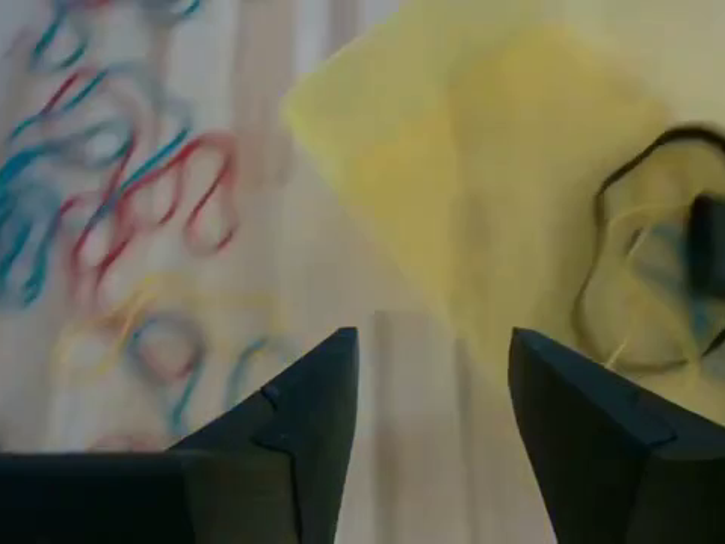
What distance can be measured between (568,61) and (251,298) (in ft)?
0.75

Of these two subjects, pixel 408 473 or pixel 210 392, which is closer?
pixel 408 473

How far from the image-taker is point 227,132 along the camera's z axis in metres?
0.31

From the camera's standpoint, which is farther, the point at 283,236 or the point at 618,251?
the point at 283,236

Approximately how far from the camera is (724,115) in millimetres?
252

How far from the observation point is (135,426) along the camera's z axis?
267 mm

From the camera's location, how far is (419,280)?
25.8cm

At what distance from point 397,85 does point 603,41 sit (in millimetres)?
129

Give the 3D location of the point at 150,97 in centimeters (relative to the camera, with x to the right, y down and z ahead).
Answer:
(-13.8, -11.4, 32.9)

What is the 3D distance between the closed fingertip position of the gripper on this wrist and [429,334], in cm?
14.5

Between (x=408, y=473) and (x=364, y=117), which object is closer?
(x=408, y=473)

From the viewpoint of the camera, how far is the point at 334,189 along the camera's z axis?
28.5cm

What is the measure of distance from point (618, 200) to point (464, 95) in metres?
0.11

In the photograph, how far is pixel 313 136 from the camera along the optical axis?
0.25m

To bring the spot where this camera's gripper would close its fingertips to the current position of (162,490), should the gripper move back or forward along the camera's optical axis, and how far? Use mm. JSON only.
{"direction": "back", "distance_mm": 73}

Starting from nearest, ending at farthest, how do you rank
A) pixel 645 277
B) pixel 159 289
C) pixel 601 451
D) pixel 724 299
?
1. pixel 601 451
2. pixel 724 299
3. pixel 645 277
4. pixel 159 289

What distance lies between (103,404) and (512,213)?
242 mm

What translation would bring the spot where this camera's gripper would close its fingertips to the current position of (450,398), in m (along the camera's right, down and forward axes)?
(0.025, 0.044, 0.132)

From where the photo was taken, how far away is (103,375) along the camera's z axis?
0.28 meters

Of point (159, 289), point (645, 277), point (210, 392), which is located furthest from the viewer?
point (159, 289)

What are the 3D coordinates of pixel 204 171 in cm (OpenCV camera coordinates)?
(-9.5, -6.1, 30.4)

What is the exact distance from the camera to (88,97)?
33.8 cm

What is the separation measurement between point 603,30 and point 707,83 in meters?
0.07

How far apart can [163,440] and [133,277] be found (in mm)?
94

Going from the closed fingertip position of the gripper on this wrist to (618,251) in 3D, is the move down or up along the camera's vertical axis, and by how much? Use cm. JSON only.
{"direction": "up", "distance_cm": 2.8}

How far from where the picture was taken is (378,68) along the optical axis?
0.25 meters

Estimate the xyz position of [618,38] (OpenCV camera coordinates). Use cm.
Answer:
(15.0, -13.7, 27.6)
